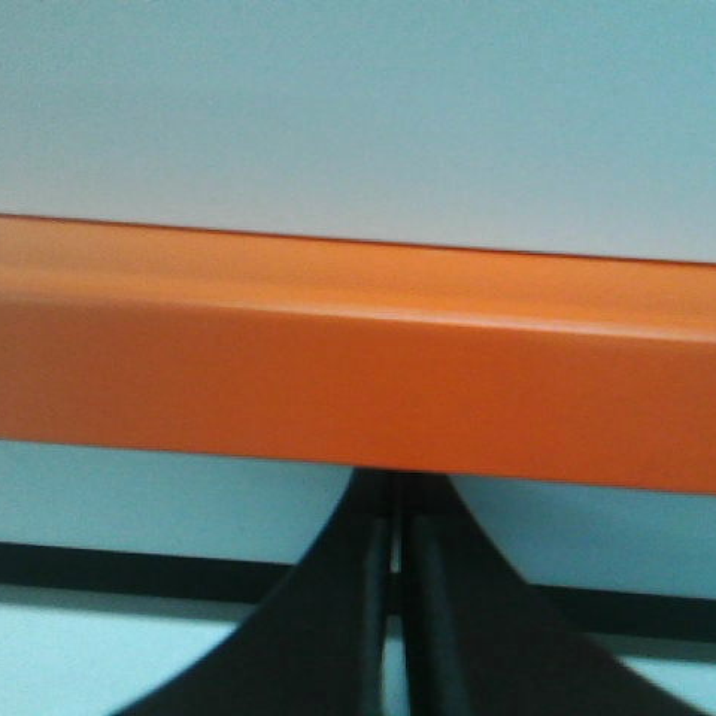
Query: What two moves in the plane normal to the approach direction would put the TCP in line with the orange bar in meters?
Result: right 0.020m / up 0.040m
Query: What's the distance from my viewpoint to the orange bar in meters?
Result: 0.078m
